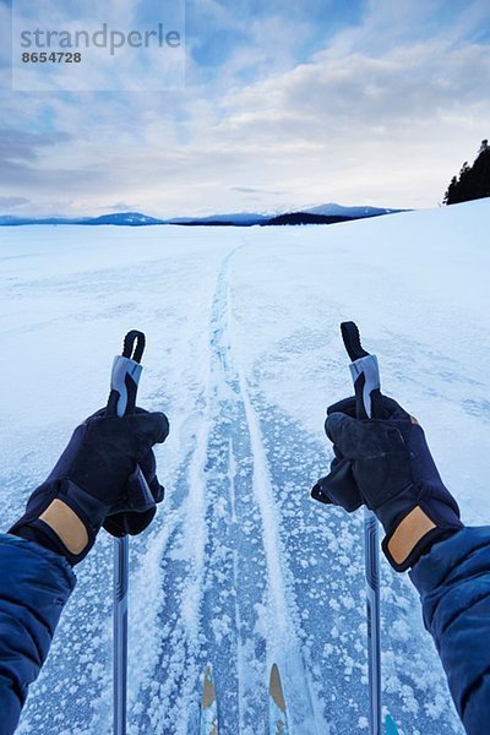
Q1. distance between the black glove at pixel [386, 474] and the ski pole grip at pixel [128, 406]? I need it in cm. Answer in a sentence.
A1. The black glove at pixel [386, 474] and the ski pole grip at pixel [128, 406] sit about 31.0 cm from each other.

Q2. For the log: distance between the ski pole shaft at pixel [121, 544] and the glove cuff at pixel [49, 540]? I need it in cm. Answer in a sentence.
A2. The ski pole shaft at pixel [121, 544] and the glove cuff at pixel [49, 540] sit about 9.2 cm from each other.

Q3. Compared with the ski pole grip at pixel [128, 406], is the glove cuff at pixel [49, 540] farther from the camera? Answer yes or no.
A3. no

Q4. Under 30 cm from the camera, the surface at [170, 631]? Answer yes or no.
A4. no

